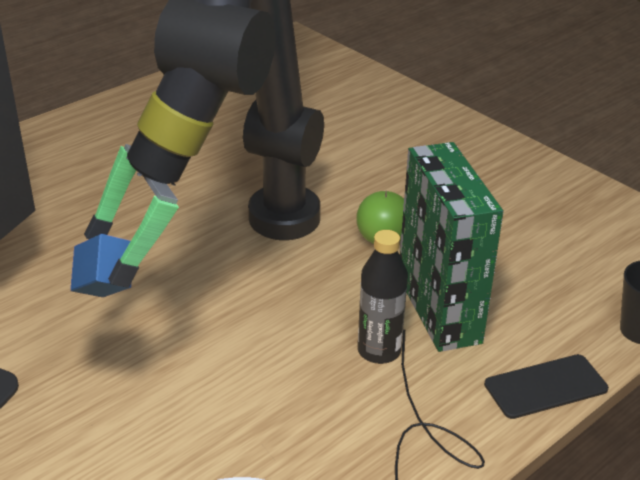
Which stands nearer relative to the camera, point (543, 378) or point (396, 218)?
point (543, 378)

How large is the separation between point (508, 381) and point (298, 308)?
300mm

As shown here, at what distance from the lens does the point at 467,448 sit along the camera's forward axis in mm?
1170

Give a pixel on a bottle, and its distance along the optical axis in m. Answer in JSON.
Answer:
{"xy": [382, 301], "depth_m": 1.218}

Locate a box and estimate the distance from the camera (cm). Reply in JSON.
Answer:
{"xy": [449, 244], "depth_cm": 119.8}

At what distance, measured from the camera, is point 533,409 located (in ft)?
3.972

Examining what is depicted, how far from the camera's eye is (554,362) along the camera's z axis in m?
1.276

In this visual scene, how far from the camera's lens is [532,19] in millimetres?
4333

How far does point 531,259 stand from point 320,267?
30.7 cm

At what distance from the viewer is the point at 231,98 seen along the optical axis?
182.7cm

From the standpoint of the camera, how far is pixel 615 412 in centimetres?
249.2

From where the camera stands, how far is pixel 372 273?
1.207 meters

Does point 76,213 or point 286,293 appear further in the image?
point 76,213

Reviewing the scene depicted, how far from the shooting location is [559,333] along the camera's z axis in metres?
1.332

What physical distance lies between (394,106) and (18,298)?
772 millimetres

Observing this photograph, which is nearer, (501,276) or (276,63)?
(276,63)

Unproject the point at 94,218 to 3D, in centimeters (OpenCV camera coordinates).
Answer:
(-24.3, -2.3, 108.1)

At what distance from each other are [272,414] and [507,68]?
3.001 m

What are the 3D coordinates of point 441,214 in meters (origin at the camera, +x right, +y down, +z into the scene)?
(0.146, -0.031, 1.209)
